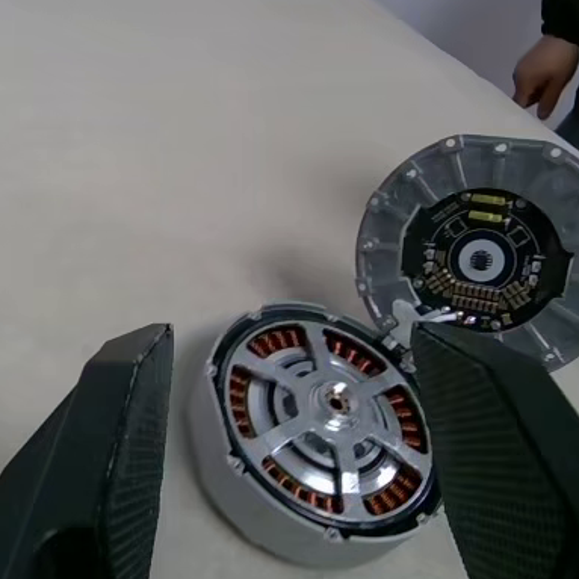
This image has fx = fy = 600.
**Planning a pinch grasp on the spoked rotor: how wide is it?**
7.0 cm.

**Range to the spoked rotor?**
18.4 cm.

